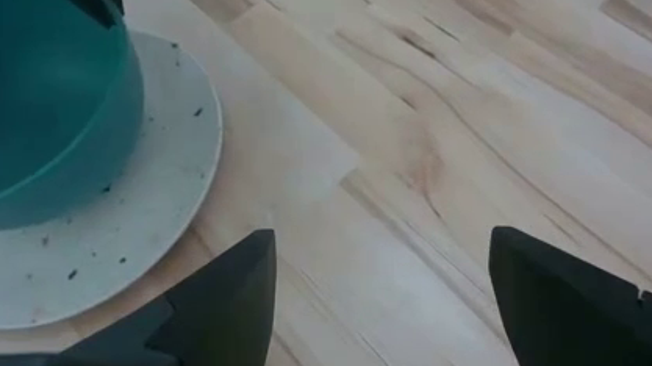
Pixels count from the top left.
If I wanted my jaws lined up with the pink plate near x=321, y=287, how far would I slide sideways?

Not in this picture.

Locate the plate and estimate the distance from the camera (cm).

x=69, y=243, 28.4 cm

